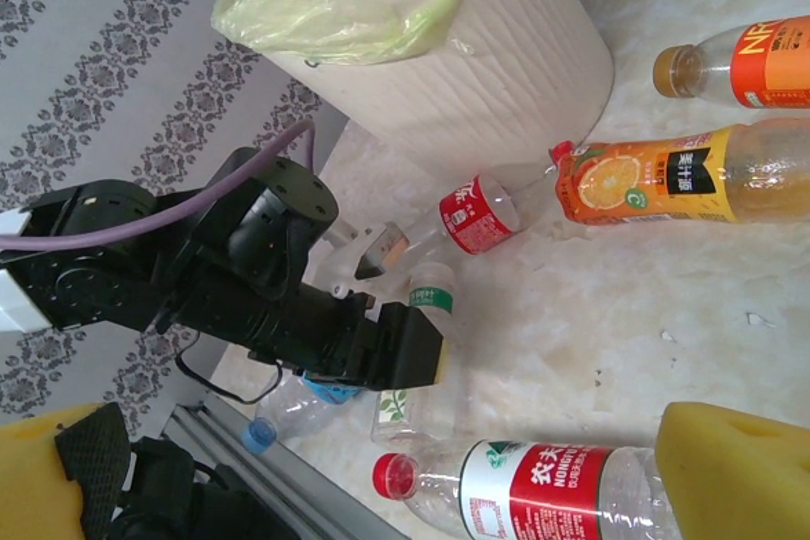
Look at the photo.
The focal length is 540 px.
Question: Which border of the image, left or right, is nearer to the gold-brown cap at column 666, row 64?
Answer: right

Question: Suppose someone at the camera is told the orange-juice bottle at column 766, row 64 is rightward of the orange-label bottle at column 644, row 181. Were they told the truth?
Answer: yes

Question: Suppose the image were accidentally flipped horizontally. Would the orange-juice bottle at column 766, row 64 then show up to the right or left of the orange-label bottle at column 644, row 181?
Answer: left

